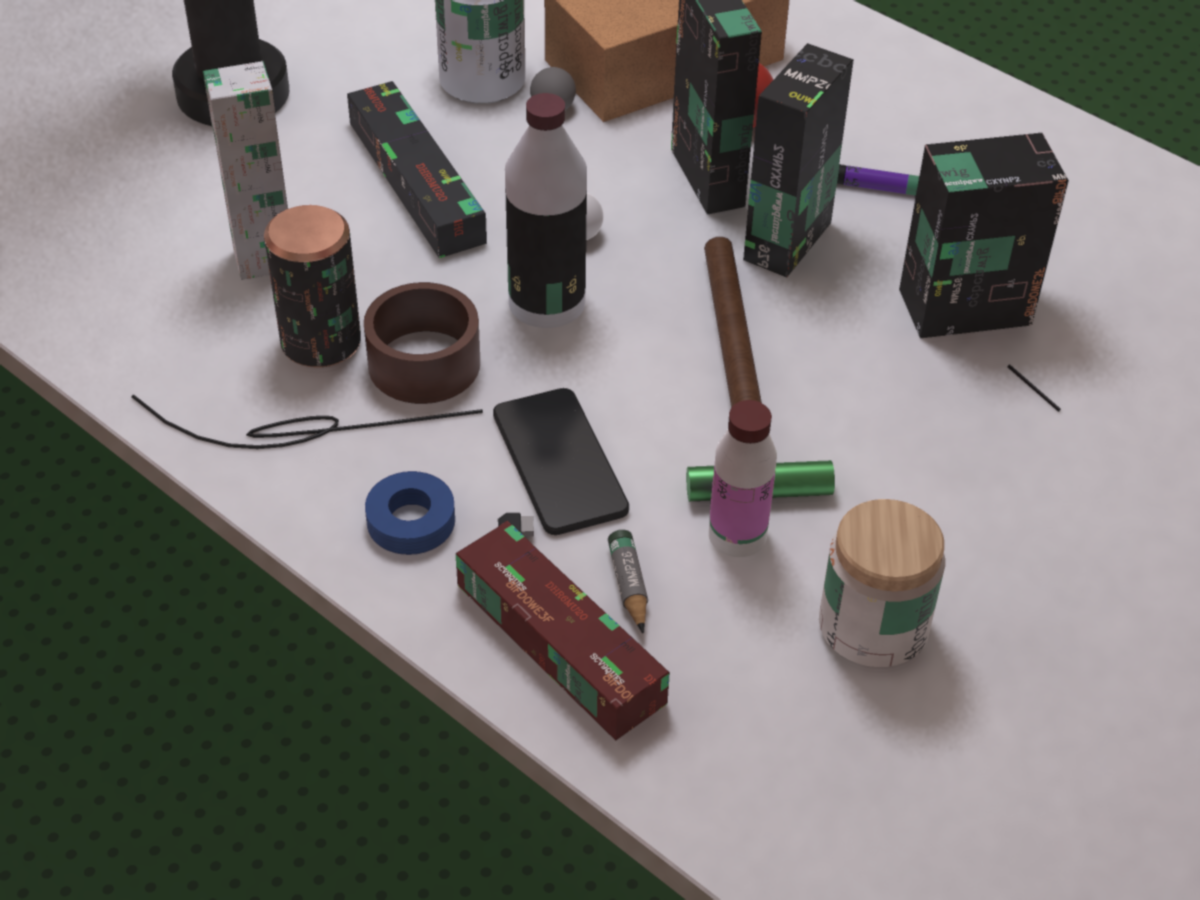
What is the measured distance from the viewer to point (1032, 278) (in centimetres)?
151.9

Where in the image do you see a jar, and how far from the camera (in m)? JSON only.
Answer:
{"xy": [882, 583], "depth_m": 1.249}

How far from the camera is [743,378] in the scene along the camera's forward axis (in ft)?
4.845

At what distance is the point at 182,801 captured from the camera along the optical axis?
6.710 ft

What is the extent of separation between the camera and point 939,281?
150.2cm

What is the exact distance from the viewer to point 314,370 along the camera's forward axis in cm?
151.2

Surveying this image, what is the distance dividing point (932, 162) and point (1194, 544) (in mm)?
355

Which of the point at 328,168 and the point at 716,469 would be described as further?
the point at 328,168

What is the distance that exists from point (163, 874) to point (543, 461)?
2.689ft

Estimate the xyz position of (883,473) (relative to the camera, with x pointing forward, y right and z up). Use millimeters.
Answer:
(1444, 219, -18)

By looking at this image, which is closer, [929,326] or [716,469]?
[716,469]

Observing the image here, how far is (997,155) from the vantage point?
1465 mm

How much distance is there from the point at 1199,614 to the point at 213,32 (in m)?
0.976

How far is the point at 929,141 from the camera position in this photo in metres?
1.728

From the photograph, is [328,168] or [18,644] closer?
[328,168]

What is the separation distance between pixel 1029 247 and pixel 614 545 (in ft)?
1.390

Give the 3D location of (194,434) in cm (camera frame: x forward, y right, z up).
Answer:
(145.7, -31.6, 1.2)

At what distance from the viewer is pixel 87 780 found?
206.2cm
